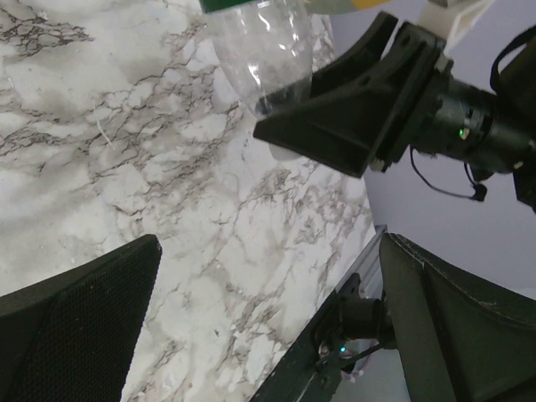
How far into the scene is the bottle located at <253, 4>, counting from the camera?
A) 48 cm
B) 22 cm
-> B) 22 cm
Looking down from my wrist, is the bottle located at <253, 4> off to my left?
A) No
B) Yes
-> B) Yes
